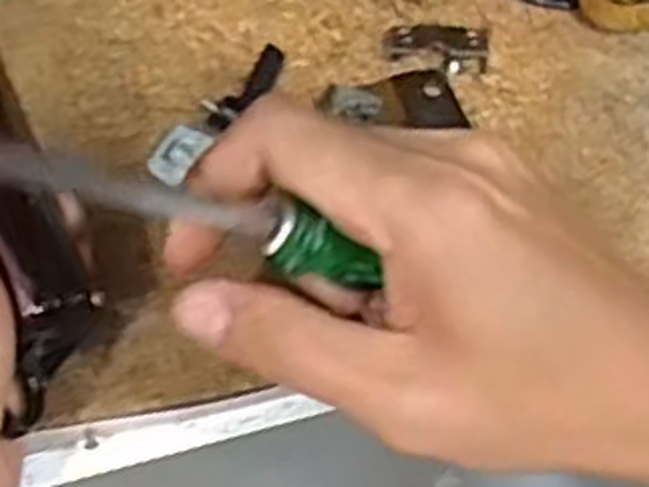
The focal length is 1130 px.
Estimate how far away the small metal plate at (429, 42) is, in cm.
40.8
